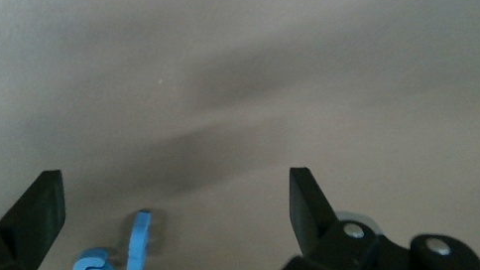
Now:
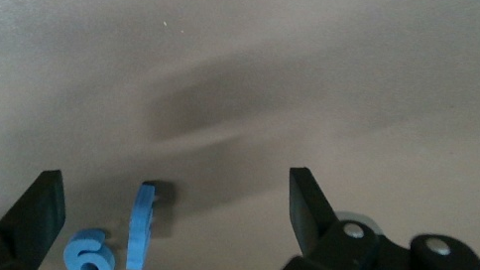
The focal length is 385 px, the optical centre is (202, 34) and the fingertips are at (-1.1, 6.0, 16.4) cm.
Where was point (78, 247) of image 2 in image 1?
[85, 264]
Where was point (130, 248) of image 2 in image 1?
[129, 266]
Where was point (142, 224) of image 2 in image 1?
[140, 246]
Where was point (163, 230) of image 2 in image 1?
[157, 250]
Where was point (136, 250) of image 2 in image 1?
[134, 267]
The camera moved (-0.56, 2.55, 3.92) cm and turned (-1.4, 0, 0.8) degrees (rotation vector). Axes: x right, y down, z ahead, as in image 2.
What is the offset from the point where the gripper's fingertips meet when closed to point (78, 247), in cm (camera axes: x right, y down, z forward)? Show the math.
Match in image 1: (85, 264)
Lens distortion: small, but there's too little parallax to triangulate reliably
Depth by eye ≈ 20.5 cm
Right of the camera ≈ -6.7 cm
Down from the camera ≈ 11.5 cm
Offset = (right, down, depth) - fingertips = (-6.7, 11.5, 20.5) - (-1.1, 6.0, 16.4) = (-5.6, 5.5, 4.1) cm
Between the fingers? no
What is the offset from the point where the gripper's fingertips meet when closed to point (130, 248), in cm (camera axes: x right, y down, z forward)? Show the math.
Match in image 1: (129, 266)
Lens distortion: small
Without the rotation = (129, 266) rotated by (1.4, 0, -0.8) degrees = (133, 254)
Parallax in y = 254 - 248 = 6 px, too small to triangulate
Depth by eye ≈ 18.5 cm
Right of the camera = (x - centre x) · depth / focal length = (130 - 202) · 18.5 / 385 = -3.5 cm
Down from the camera = (y - centre y) · depth / focal length = (248 - 34) · 18.5 / 385 = 10.3 cm
Offset = (right, down, depth) - fingertips = (-3.5, 10.3, 18.5) - (-1.1, 6.0, 16.4) = (-2.4, 4.3, 2.1) cm
Between the fingers? no
